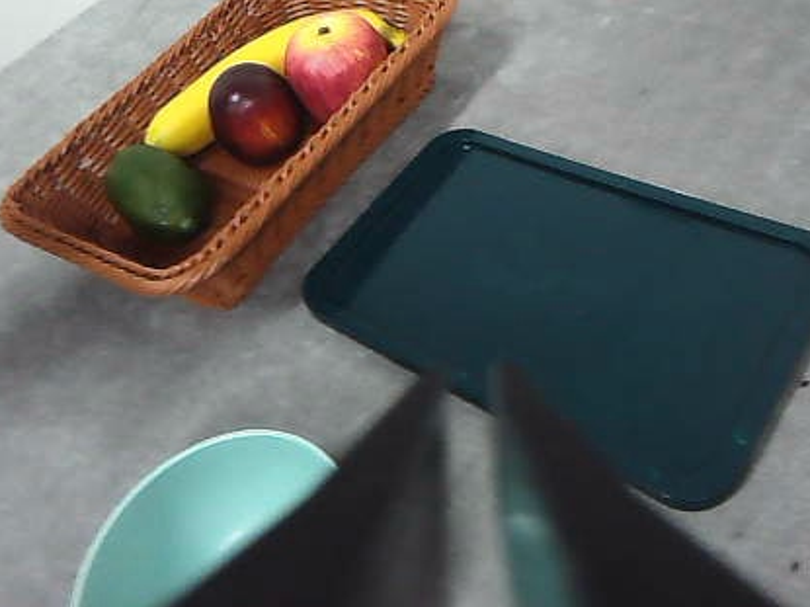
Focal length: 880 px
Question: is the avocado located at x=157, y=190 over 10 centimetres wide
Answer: no

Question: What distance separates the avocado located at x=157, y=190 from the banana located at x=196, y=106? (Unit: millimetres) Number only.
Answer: 79

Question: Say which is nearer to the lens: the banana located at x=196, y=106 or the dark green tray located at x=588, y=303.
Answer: dark green tray

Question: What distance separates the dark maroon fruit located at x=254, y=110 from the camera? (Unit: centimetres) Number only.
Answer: 57.2

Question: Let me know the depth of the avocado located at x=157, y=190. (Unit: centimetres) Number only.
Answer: 55.5

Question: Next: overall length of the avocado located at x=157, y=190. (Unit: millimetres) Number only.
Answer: 79

